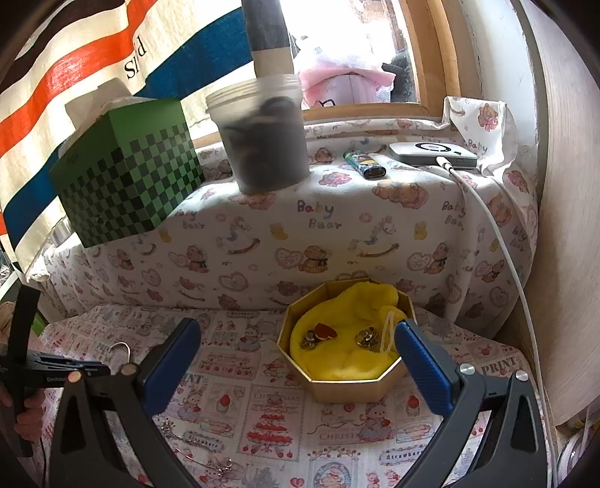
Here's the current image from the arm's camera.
From the viewpoint of this photo, the point at (443, 366) is 6.4 cm away.
Looking through the camera, the point at (465, 180) is about 15.9 cm away.
Along the camera's viewing axis, the octagonal gold box at (347, 387) is 14.3 cm out.
The distance from the octagonal gold box at (347, 387) to the point at (191, 304) is 24.3 cm.
The picture puts the point at (197, 306) at a depth of 29.6 cm.
